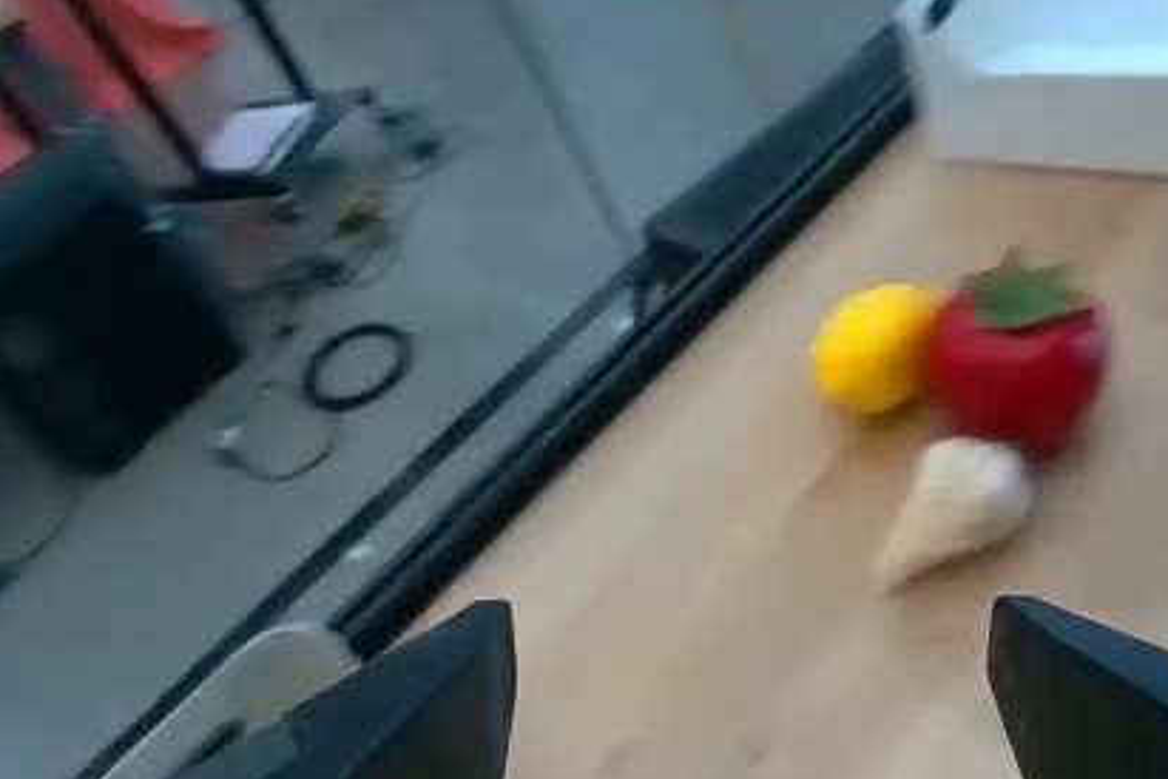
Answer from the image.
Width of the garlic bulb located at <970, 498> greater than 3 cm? yes
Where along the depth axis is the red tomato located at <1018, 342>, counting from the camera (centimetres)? approx. 33.3 cm
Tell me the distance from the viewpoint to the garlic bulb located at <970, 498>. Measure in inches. approx. 12.7 in
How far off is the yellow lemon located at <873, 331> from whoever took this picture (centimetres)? approx. 37.9 cm
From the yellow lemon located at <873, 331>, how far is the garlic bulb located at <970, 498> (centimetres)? approx. 9.1 cm
